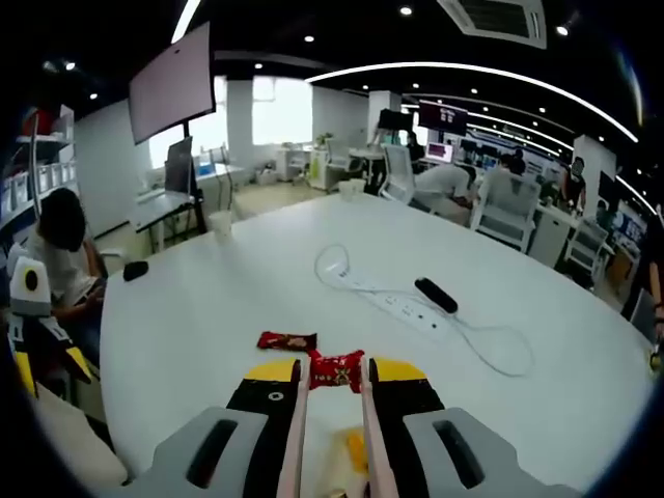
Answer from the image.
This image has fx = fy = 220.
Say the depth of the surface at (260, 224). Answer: approx. 74.2 centimetres
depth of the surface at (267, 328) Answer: approx. 36.1 centimetres
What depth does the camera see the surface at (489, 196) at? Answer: approx. 133.5 centimetres
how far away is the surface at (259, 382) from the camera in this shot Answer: approx. 7.4 centimetres
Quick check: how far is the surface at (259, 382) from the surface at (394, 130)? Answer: approx. 412.8 centimetres
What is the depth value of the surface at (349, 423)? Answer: approx. 22.3 centimetres
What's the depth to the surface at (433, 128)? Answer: approx. 210.9 centimetres
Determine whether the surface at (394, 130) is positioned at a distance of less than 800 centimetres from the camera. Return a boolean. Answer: true
